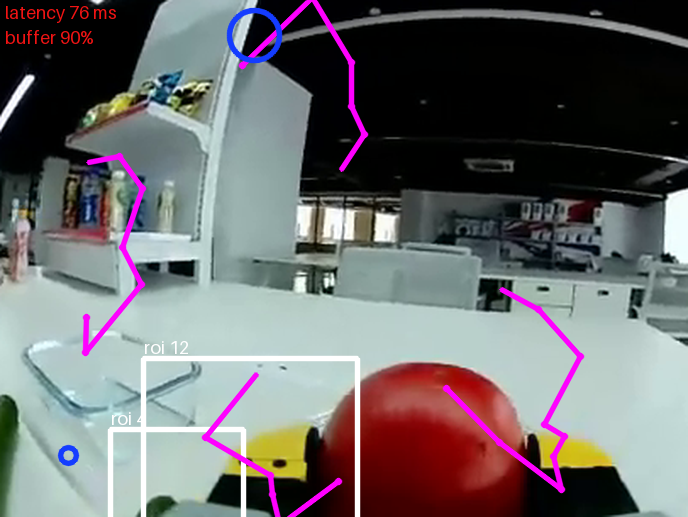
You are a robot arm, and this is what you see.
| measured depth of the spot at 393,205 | 5.83 m |
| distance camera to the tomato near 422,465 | 0.07 m |
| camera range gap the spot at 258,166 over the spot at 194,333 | 2.43 m |
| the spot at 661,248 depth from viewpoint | 4.58 m |
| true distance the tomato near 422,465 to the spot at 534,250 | 6.49 m |
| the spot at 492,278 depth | 2.25 m |
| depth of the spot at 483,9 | 2.01 m |
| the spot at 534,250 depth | 5.65 m |
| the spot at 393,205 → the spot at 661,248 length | 5.05 m |
